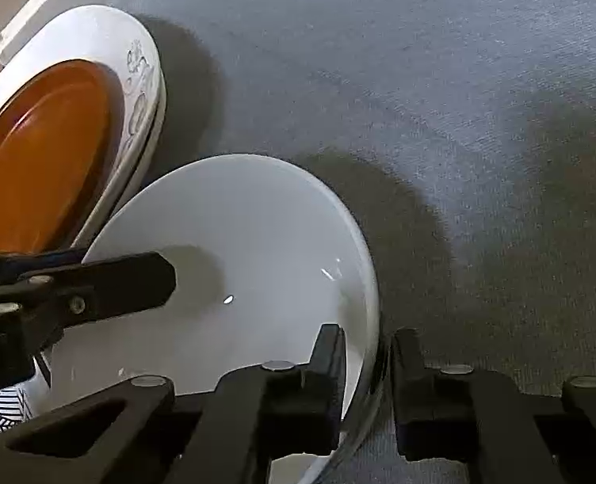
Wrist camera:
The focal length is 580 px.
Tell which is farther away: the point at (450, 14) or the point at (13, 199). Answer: The point at (13, 199)
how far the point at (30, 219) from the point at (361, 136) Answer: ~7.4 inches
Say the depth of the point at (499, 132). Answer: ~8.0 inches
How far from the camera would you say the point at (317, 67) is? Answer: ~10.3 inches
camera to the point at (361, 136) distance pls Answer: ~9.3 inches
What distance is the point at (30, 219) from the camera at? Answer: ~12.0 inches
